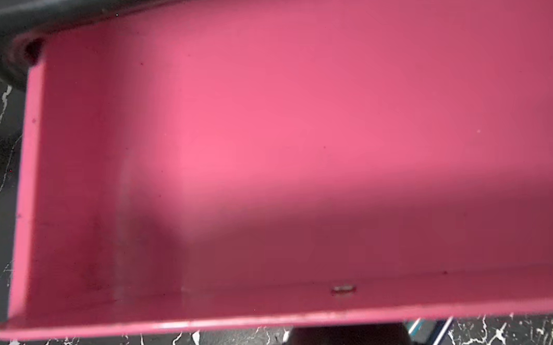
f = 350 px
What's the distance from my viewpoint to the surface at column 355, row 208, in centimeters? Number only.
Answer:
10.1
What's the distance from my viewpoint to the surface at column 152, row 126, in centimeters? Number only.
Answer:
12.9
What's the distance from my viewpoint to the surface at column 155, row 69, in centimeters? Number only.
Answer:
13.0
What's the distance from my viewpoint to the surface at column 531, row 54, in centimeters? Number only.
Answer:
8.5
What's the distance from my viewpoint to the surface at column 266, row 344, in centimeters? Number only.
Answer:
24.8
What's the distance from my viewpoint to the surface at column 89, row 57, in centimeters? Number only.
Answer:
12.5
